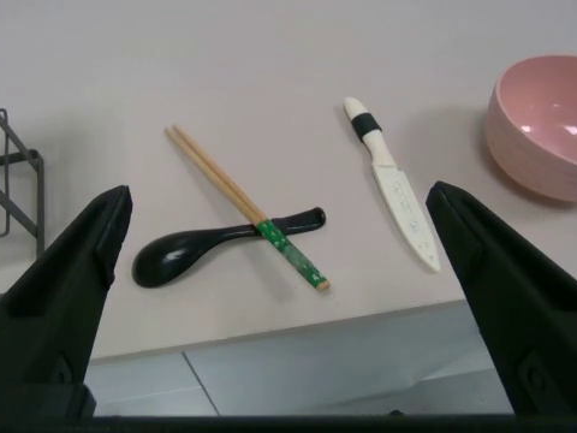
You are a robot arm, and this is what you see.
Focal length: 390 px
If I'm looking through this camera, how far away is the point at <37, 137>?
approx. 39.3 cm
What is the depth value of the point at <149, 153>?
approx. 38.6 cm
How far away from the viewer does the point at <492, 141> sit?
approx. 36.3 cm
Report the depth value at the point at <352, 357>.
approx. 48.7 cm
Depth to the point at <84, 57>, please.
approx. 47.4 cm
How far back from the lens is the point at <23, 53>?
approx. 47.3 cm
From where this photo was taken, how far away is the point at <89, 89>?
approx. 43.8 cm
